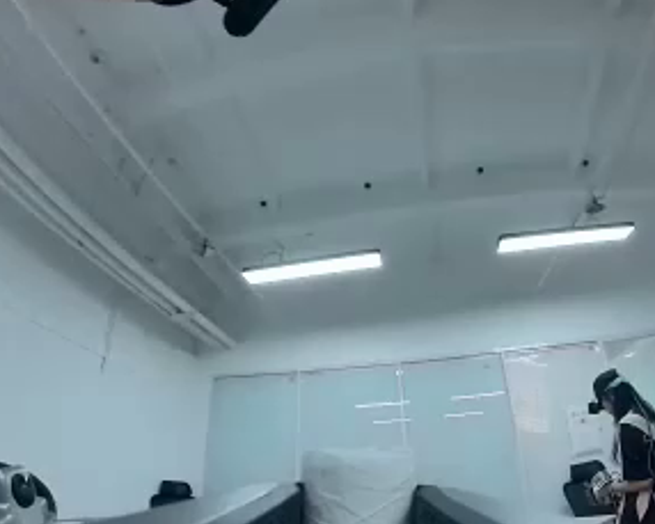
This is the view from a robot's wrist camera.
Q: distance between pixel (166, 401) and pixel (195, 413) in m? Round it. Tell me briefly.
Estimated: 0.4 m.
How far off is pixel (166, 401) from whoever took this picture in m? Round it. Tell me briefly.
3.2 m from the camera.
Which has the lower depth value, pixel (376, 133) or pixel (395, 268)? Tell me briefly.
Pixel (376, 133), I think.
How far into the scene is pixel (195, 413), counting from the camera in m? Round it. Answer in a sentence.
The depth is 3.4 m.
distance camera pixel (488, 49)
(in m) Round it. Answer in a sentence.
I'd estimate 2.0 m.
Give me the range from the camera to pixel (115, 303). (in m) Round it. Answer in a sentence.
The camera is 2.9 m from pixel (115, 303).
